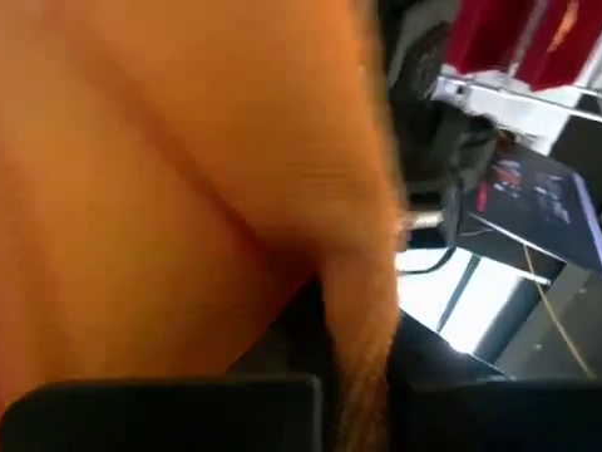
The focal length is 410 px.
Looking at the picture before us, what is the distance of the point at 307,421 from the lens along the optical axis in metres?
0.036

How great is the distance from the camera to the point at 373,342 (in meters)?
0.071

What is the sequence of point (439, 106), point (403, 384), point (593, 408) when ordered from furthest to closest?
point (439, 106)
point (403, 384)
point (593, 408)

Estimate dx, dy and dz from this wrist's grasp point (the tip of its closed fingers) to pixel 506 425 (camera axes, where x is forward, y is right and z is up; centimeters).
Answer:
(-7.3, 0.6, 0.1)

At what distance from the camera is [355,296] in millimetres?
81

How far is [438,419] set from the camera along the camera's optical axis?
1.82 inches

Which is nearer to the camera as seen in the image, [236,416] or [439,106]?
[236,416]

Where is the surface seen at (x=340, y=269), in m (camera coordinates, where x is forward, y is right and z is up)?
(0.085, 0.008, -0.009)

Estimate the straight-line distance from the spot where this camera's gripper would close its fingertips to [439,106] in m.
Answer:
0.196

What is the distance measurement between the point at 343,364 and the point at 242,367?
0.020 metres

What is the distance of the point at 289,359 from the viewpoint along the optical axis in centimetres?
6.4

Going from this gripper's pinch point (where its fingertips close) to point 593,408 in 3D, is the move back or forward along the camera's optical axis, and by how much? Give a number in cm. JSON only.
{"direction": "back", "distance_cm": 7.4}

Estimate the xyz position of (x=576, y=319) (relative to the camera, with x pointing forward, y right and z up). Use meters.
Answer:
(2.582, 1.785, -0.606)

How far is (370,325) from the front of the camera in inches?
2.94

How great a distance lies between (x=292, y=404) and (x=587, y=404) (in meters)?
0.026

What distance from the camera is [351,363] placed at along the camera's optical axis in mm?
72

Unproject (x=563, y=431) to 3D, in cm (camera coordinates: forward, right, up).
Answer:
(3.6, 2.4, -1.9)

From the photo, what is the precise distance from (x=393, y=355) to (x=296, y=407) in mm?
35

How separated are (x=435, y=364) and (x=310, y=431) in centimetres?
3.2

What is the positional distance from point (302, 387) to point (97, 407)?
0.018 m

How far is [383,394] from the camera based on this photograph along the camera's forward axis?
0.218ft

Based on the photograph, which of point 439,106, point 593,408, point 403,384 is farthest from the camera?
point 439,106

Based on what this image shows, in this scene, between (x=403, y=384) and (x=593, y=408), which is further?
(x=403, y=384)

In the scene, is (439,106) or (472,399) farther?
(439,106)

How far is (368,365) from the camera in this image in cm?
7.3

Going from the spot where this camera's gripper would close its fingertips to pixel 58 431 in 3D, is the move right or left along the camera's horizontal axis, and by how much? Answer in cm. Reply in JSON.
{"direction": "left", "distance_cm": 3.4}
